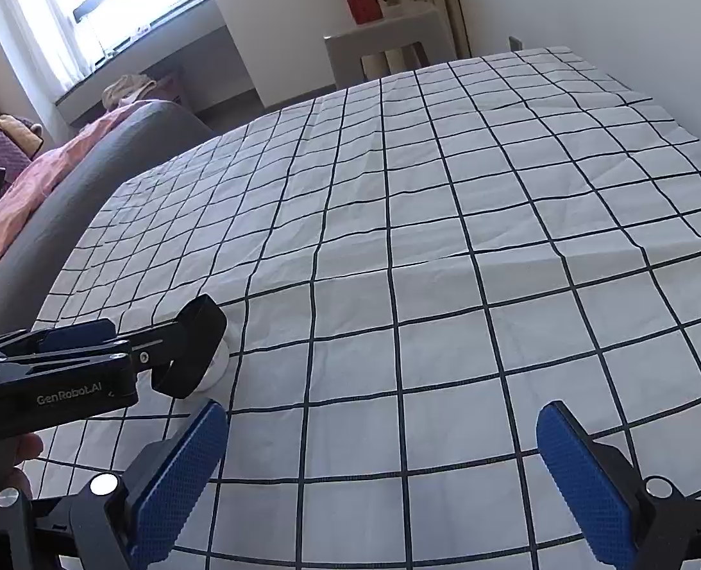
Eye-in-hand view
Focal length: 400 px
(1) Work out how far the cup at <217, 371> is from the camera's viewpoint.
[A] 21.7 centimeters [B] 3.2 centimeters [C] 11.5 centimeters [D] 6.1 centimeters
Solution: [A] 21.7 centimeters
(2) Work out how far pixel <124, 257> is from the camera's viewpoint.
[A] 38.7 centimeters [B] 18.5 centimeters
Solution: [A] 38.7 centimeters
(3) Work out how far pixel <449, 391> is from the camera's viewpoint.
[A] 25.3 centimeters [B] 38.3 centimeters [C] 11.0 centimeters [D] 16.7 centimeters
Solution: [D] 16.7 centimeters
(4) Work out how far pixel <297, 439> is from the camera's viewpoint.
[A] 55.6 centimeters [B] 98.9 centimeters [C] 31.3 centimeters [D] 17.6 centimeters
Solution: [D] 17.6 centimeters
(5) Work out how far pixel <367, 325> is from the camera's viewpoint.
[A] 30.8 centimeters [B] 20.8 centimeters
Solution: [B] 20.8 centimeters
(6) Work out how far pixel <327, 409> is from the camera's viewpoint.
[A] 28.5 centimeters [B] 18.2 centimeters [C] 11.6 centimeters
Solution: [B] 18.2 centimeters
